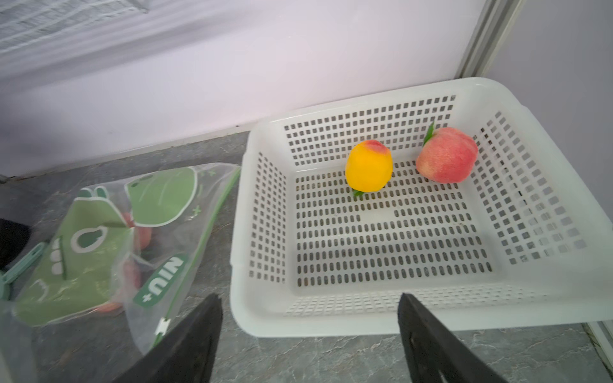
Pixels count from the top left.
Is it the yellow-orange fruit at pixel (369, 166) or the peach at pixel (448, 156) that is closer to the gripper's fingertips?
yellow-orange fruit
Name the horizontal direction in the image that the white basket at pixel (496, 246) should be moved to align with the gripper.
left
which way does the white basket at pixel (496, 246) move in the image to get to the yellow-orange fruit at pixel (369, 166), up or down?
up
